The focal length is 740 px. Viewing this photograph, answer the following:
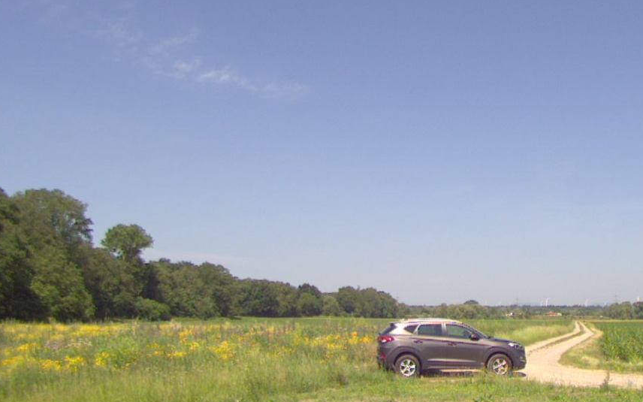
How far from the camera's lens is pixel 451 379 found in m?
18.0

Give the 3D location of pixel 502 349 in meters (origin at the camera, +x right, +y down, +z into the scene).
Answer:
(5.27, 4.09, 20.82)

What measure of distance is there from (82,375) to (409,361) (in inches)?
344

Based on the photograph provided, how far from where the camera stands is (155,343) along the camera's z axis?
2020 cm

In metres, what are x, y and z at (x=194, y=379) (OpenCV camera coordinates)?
(-2.82, 3.89, 16.88)

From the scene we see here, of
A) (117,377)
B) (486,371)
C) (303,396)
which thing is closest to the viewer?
(303,396)

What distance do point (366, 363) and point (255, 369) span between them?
4829mm

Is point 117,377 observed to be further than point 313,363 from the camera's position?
No

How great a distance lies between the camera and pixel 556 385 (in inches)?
620

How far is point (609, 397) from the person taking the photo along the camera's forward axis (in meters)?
13.9

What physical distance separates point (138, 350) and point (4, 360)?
314 centimetres

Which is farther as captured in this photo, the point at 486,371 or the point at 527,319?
the point at 527,319

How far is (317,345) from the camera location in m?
23.8

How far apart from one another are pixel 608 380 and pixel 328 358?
24.1ft

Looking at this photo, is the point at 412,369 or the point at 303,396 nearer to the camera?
the point at 303,396

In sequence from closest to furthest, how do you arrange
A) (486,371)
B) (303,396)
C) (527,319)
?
(303,396) → (486,371) → (527,319)

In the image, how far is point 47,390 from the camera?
15450 millimetres

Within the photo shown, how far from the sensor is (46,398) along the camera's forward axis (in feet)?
49.4

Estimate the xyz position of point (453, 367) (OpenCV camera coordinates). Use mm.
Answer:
(3516, 4232, 19075)

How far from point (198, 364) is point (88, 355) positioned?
2.76 m

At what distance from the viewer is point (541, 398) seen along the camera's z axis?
546 inches

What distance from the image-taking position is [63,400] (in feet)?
49.9

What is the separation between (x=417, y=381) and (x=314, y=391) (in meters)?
2.94
